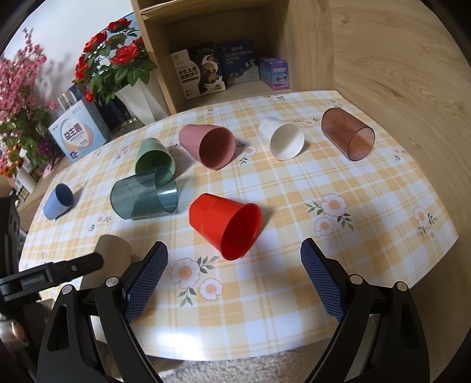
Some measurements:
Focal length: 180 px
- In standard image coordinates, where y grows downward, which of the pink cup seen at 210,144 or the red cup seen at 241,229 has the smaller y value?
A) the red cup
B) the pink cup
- B) the pink cup
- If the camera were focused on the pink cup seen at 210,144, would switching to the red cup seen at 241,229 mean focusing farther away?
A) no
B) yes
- A) no
